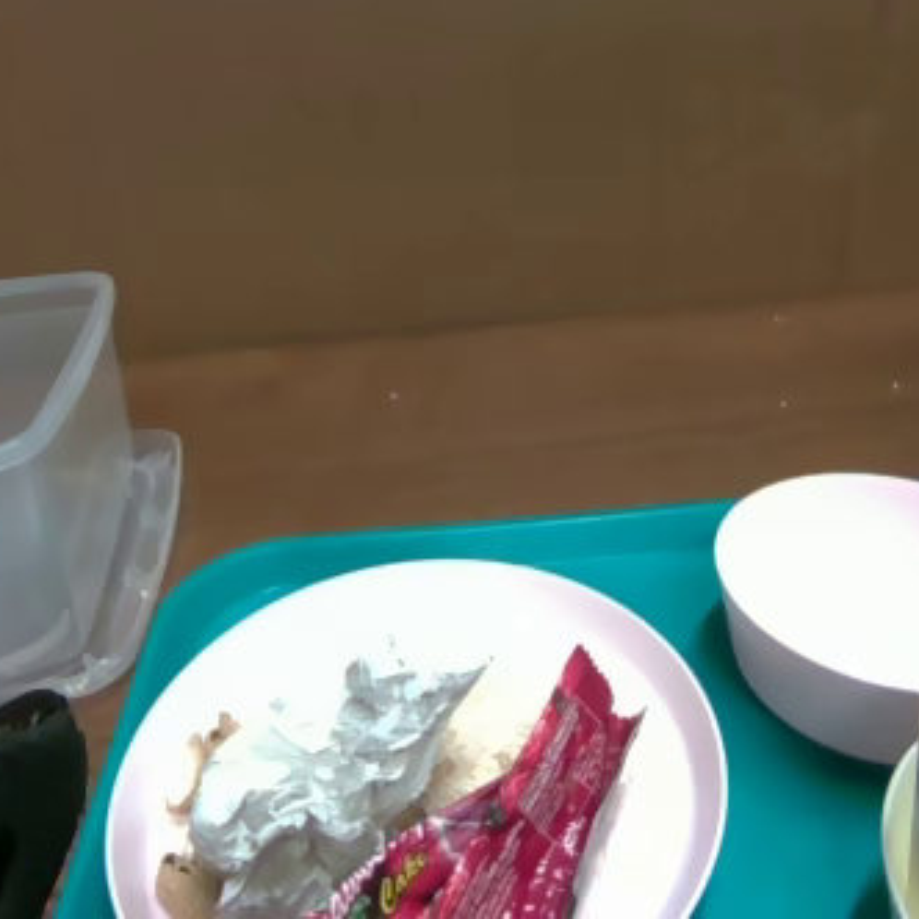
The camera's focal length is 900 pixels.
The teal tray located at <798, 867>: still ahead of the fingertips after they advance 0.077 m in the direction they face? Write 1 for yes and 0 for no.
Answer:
1
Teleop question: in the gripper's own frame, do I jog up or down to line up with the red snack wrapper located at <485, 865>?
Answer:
It's down in the gripper's frame.
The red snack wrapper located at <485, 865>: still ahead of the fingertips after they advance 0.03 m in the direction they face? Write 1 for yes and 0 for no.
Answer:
1
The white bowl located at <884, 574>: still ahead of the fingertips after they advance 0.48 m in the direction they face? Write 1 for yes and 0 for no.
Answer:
0
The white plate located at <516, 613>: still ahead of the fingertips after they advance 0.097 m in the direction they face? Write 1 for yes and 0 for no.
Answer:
1
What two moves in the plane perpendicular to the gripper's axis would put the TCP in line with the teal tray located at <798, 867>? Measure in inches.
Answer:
The gripper should go 3.3 in right and 6.3 in down.
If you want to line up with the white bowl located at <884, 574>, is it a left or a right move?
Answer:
Right, as far as I can tell.
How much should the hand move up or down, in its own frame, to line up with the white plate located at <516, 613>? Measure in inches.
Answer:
Move 5.7 in down.
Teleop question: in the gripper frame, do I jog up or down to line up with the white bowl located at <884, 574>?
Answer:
You'd move down.
